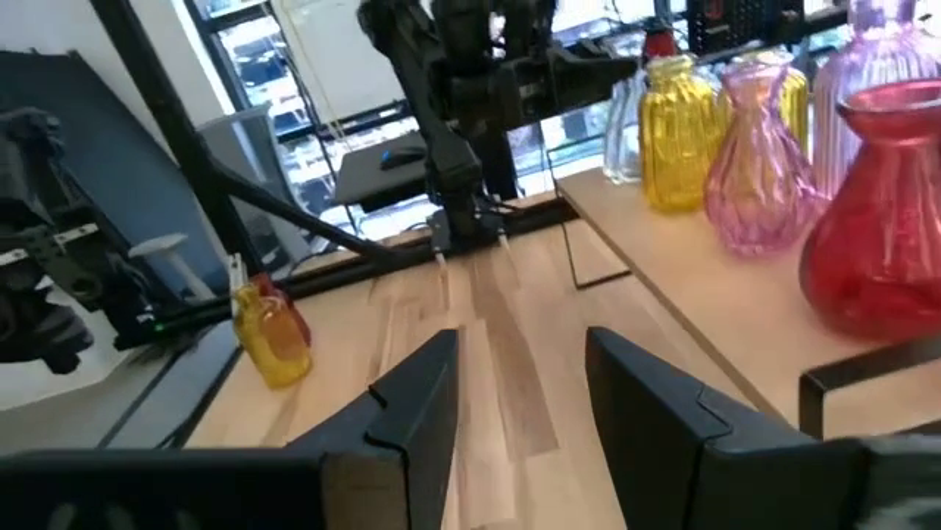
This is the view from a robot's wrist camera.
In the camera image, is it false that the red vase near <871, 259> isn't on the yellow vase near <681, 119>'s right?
yes

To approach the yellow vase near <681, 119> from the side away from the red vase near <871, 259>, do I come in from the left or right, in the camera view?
left

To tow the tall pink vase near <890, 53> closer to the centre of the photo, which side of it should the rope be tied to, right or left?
left

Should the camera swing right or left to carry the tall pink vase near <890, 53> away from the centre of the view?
left

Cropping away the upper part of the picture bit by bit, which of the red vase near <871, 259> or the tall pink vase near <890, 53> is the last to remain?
the red vase

